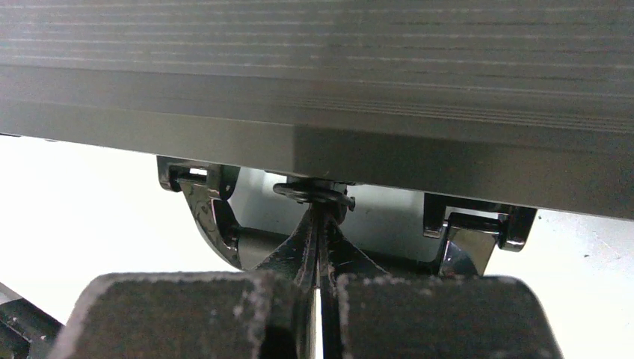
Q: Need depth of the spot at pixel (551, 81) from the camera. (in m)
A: 0.06 m or so.
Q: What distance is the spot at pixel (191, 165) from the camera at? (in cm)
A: It's about 15 cm away.
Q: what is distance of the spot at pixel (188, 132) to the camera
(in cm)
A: Depth: 8 cm.
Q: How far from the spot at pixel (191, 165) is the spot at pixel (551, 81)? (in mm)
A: I get 135 mm.
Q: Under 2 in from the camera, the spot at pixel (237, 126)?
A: no
